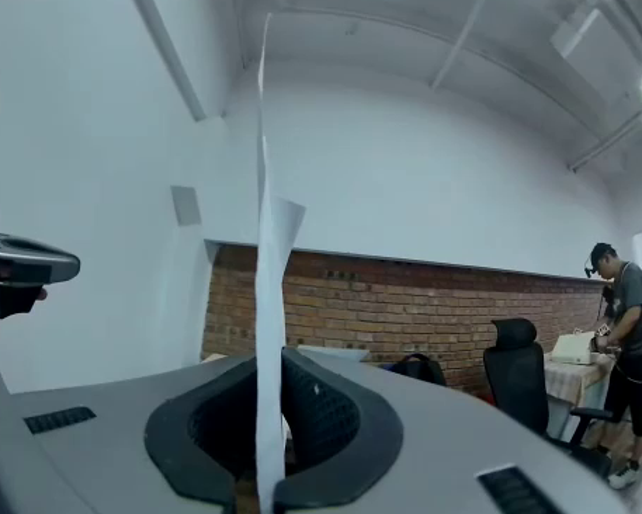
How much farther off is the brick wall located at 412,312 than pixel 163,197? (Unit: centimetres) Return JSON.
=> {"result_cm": 45.3}
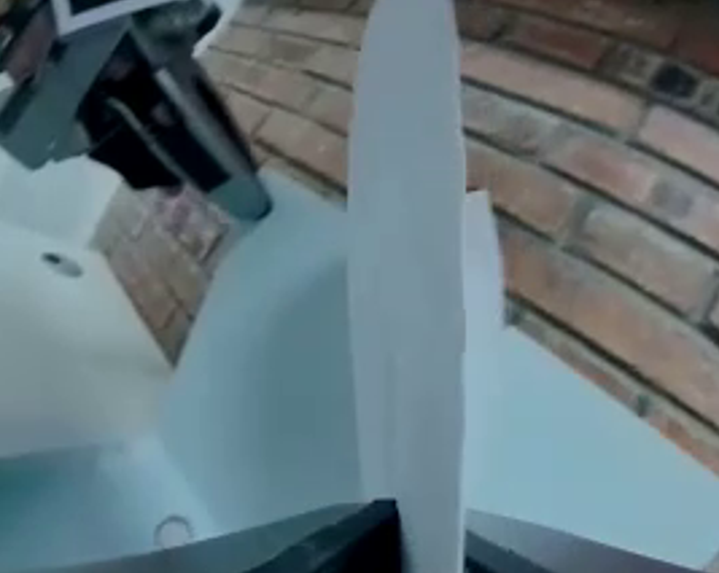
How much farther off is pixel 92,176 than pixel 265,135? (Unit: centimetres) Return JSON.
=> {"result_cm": 15.2}
